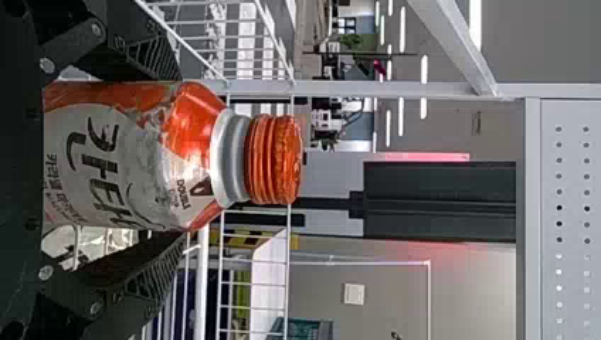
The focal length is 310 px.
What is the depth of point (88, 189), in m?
0.11
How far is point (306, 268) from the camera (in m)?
1.97
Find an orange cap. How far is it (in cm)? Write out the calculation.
Pixel: (275, 160)
Endpoints: (272, 115), (272, 203)
Apparent size = 203 - 115 = 88 px
Physical size ≈ 3.6 cm
Depth = focal length × physical size / apparent size = 310 × 3.6 / 88 = 12.7 cm
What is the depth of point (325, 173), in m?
2.01
